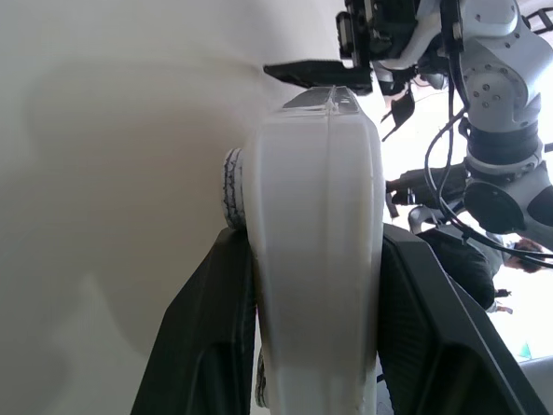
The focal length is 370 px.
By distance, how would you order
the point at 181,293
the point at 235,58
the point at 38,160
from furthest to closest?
the point at 235,58 > the point at 38,160 > the point at 181,293

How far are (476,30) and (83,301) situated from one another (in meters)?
0.289

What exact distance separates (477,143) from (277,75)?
197mm

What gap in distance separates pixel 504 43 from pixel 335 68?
0.405ft

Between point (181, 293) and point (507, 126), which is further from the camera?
point (507, 126)

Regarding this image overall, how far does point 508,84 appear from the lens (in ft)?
0.865

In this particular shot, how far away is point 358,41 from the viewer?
24.9 cm

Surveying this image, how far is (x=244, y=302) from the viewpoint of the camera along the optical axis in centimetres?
6.2

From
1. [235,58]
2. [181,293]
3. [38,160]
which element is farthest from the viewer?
[235,58]

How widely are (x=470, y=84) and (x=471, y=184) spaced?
0.116m

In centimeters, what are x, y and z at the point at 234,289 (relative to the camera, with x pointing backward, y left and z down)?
(-6.4, 0.7, 1.4)

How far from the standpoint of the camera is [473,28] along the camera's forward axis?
0.830 feet

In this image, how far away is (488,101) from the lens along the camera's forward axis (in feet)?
0.916

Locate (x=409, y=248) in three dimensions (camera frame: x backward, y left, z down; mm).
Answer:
(-71, -26, 8)

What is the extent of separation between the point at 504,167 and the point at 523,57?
0.105 m

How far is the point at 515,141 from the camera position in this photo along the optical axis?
303 mm

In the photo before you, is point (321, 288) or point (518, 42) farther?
point (518, 42)

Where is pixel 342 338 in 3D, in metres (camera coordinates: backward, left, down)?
(-0.074, -0.013, 0.026)

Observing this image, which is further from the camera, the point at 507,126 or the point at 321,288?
the point at 507,126

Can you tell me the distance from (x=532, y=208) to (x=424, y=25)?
0.708ft

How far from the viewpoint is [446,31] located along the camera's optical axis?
22.0cm

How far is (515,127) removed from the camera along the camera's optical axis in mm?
289

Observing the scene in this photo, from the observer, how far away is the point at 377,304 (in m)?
0.073
